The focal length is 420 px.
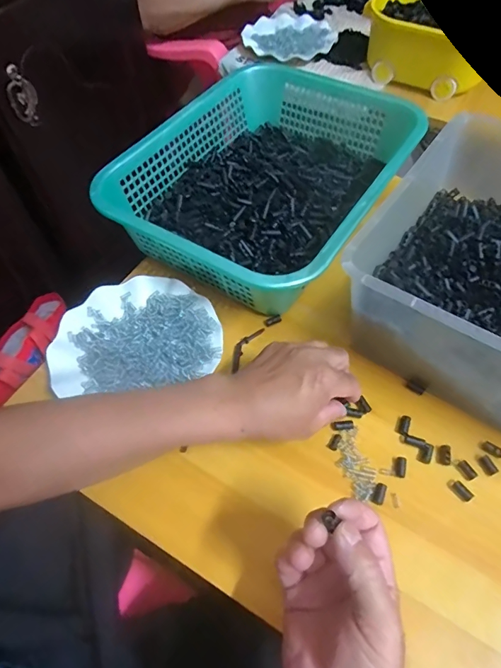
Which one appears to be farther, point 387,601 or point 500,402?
point 500,402

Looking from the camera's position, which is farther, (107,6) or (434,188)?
(107,6)

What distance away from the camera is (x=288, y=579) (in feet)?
0.991

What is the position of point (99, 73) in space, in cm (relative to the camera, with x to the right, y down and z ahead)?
(-30.3, -52.2, 84.7)

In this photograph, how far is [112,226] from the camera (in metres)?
0.910

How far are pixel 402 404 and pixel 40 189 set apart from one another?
0.710m

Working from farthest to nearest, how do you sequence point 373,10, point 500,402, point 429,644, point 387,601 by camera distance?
point 373,10
point 500,402
point 429,644
point 387,601

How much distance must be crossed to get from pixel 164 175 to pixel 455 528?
0.533 m

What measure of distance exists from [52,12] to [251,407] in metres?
0.699

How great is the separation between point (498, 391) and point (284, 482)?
9.16 inches

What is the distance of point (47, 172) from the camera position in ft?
2.483

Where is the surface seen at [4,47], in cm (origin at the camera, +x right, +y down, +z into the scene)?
(-35.7, -41.7, 61.4)

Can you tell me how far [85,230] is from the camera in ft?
2.908

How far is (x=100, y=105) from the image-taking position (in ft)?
3.003

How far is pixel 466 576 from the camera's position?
0.355 m

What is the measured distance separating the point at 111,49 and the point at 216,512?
0.882 m

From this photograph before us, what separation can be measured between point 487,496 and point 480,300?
20.2 cm

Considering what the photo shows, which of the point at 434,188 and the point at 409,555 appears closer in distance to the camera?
the point at 409,555

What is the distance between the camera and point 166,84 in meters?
1.013

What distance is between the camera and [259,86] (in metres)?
0.646

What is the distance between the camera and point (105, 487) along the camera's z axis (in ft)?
1.228

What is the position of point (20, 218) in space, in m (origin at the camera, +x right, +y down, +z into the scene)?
(-0.425, -0.214, 0.781)

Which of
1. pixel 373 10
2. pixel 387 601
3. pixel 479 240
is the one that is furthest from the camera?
pixel 373 10
